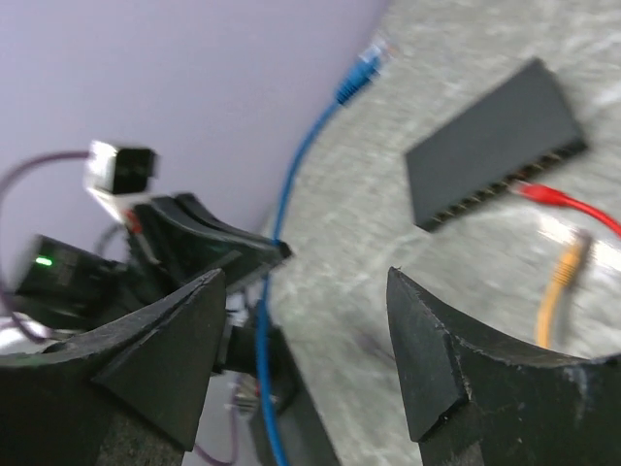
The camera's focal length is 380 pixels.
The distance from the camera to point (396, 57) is 57.2 cm.
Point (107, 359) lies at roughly 6.8 cm from the camera.
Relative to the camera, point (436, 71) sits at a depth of 48.4 cm.
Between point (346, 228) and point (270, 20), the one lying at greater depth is point (270, 20).
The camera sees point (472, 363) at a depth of 6.5 cm.
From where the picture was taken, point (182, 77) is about 63.3 cm away.
